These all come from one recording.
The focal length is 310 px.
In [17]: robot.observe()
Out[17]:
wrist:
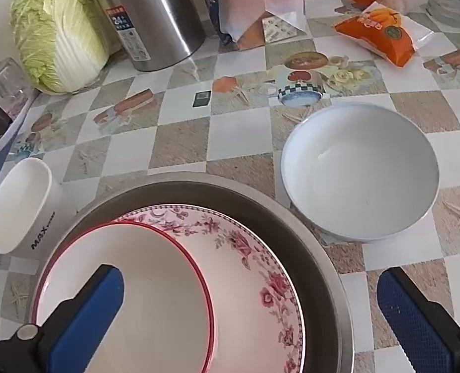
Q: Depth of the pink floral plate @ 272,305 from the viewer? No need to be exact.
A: Around 18 cm
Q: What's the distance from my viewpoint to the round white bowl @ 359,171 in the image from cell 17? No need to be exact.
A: Around 23 cm
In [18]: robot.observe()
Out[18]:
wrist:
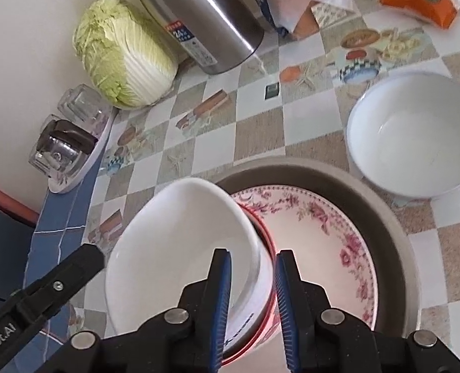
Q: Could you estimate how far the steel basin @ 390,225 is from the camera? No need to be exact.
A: Around 17 cm
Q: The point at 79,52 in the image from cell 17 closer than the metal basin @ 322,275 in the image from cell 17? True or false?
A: False
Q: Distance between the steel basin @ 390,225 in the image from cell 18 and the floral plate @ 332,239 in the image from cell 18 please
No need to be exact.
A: Around 5 cm
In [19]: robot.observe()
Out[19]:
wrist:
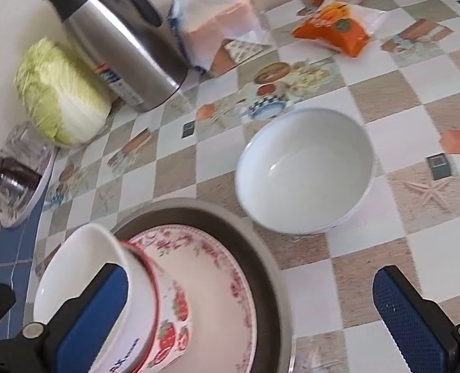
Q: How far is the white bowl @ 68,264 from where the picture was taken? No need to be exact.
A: Around 22 cm
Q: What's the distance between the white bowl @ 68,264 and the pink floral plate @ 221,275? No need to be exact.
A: Around 13 cm
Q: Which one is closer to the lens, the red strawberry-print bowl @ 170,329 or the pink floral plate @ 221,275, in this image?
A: The red strawberry-print bowl
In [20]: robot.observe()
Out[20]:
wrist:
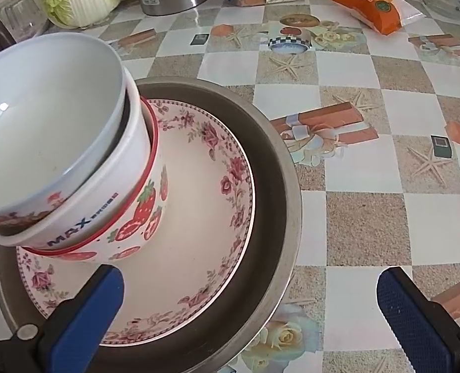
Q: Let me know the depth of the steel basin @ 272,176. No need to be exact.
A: Around 18 cm
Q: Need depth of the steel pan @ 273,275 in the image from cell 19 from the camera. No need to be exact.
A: Around 20 cm
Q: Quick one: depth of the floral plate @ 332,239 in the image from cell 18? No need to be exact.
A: Around 21 cm
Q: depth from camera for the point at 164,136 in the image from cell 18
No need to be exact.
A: Around 48 cm
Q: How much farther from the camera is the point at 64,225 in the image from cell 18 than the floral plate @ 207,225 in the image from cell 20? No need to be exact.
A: 37 cm
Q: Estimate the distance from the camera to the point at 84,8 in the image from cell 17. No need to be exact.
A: Around 36 cm
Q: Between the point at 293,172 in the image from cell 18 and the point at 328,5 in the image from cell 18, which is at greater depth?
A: The point at 328,5 in the image from cell 18
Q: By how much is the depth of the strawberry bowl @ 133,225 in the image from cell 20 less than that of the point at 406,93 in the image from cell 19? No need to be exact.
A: 12 cm
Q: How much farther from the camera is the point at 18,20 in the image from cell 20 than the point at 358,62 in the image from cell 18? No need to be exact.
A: 15 cm
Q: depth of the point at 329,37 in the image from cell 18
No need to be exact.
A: Around 36 cm
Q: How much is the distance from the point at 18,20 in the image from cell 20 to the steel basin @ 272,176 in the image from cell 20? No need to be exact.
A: Around 67 cm
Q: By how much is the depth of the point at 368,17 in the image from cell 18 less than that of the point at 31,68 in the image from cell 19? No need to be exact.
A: 6 cm
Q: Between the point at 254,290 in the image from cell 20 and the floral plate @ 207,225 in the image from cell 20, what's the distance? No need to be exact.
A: Around 6 cm
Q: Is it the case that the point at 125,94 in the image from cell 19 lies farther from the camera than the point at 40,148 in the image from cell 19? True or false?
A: False
